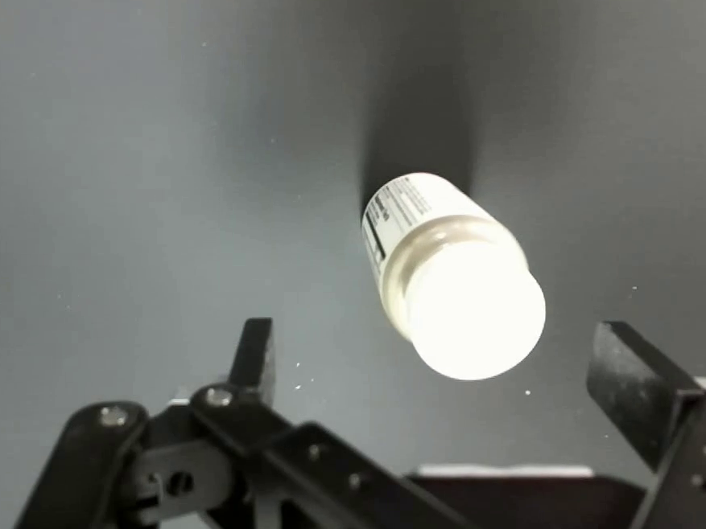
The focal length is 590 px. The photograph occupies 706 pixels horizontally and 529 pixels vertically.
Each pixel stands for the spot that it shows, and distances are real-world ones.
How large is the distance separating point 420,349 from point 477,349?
1.7cm

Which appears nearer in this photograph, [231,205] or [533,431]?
[231,205]

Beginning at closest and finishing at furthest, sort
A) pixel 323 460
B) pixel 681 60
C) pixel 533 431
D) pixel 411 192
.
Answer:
1. pixel 323 460
2. pixel 411 192
3. pixel 681 60
4. pixel 533 431

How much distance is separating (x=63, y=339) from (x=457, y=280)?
8.05 inches

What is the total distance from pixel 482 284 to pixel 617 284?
0.151 meters

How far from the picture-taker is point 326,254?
280 millimetres

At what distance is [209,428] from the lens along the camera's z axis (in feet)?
0.343

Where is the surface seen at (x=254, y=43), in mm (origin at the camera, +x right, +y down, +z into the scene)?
(-41, -92, 247)

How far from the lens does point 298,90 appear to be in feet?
0.836

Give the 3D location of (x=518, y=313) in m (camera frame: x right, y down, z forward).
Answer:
(0.049, 0.015, 0.179)

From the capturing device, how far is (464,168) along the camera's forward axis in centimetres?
27.3

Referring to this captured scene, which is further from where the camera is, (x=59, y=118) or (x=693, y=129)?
(x=693, y=129)

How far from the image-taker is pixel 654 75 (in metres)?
0.267

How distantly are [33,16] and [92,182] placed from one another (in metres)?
0.069

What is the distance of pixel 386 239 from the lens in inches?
8.49

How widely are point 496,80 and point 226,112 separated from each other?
118mm

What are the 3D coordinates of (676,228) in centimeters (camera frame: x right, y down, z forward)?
(15.5, -1.7, 29.2)

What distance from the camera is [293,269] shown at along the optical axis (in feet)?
0.923

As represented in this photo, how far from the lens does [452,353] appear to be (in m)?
0.180

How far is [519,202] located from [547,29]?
7.5 cm

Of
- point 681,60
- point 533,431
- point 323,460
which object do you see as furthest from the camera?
point 533,431

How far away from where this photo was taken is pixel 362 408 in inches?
12.21

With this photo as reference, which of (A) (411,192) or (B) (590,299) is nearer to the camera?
(A) (411,192)
